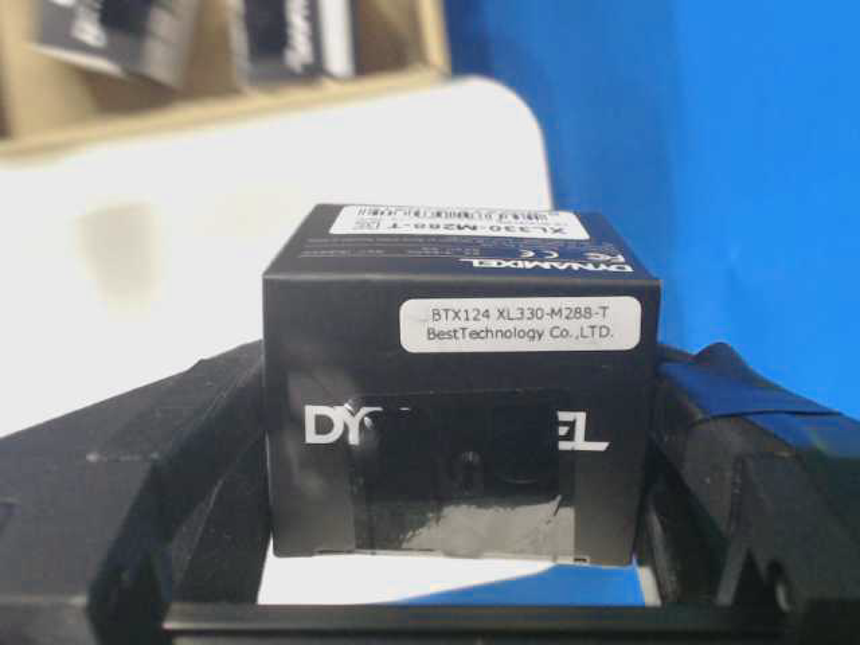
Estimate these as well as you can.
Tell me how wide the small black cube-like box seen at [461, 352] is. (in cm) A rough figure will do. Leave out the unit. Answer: 6
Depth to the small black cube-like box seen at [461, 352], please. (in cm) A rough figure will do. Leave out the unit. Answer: 12
